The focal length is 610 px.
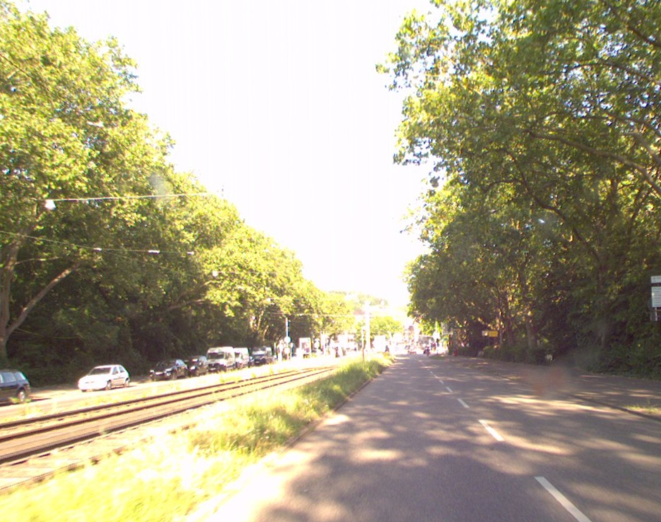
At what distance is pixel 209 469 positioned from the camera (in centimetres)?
693

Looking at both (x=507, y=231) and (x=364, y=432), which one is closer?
(x=364, y=432)

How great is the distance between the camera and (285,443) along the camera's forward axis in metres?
9.43

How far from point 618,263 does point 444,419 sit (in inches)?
725

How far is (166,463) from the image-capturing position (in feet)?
21.9

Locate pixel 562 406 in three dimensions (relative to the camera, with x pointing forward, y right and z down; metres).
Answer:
(14.69, 5.95, 3.63)

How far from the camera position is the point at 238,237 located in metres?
61.9

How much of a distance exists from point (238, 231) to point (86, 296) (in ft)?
64.6

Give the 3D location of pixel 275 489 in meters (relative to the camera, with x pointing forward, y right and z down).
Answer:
(6.60, -0.59, 2.50)

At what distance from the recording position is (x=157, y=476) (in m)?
6.31

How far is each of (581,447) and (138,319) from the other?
5471cm

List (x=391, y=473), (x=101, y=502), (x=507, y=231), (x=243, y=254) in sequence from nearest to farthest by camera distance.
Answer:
(x=101, y=502), (x=391, y=473), (x=507, y=231), (x=243, y=254)

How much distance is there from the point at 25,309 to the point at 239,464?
123 ft

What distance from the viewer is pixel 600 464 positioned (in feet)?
23.9

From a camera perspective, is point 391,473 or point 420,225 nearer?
point 391,473

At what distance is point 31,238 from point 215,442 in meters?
40.4

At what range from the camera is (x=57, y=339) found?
4438cm

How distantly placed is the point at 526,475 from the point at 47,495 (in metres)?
4.93

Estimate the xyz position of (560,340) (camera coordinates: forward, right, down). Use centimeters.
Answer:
(5105, 2021, 678)

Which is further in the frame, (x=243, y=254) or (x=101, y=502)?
(x=243, y=254)

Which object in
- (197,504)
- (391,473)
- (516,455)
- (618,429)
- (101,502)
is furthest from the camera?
(618,429)

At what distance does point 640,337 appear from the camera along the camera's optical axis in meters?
23.4

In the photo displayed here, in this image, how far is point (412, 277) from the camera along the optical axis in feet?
223
